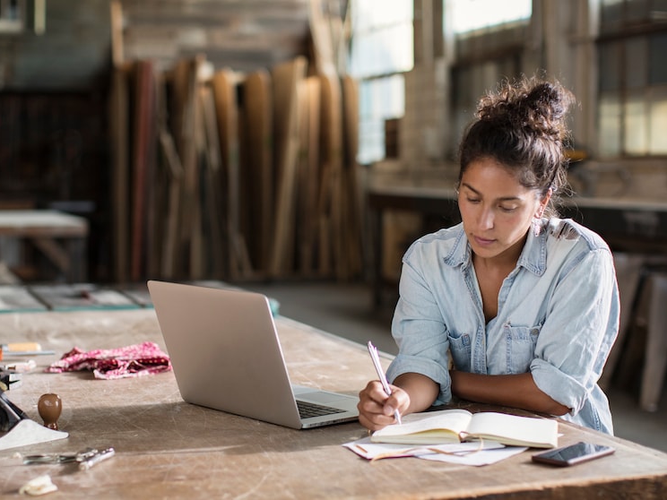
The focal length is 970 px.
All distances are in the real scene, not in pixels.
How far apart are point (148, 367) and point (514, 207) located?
3.30 feet

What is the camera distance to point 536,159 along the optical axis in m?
2.08

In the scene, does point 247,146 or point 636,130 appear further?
point 247,146

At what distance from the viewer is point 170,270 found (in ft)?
32.2

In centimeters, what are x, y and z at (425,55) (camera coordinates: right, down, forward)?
(85, -181, 902)

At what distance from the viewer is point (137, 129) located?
971 cm

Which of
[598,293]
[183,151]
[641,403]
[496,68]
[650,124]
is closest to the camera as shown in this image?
[598,293]

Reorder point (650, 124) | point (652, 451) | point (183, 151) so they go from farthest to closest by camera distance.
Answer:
point (183, 151) → point (650, 124) → point (652, 451)

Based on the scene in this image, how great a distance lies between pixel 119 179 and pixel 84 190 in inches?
28.0

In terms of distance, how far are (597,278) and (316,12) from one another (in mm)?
8903

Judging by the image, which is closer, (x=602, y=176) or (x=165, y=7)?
(x=602, y=176)

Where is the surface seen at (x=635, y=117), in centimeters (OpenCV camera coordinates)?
(202, -89, 657)

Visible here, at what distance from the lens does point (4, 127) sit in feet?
32.8

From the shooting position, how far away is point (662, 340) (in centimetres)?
512

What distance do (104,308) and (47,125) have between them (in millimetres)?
7256

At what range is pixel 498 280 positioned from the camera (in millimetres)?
2235

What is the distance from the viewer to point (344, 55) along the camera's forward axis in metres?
10.6

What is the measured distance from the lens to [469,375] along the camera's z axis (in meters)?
2.15

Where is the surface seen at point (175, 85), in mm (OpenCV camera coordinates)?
(-1619, -1683, 9835)

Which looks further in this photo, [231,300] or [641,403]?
[641,403]

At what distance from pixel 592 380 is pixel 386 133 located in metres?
7.49

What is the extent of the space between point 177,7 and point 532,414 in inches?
360

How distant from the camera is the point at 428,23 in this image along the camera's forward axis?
9034mm
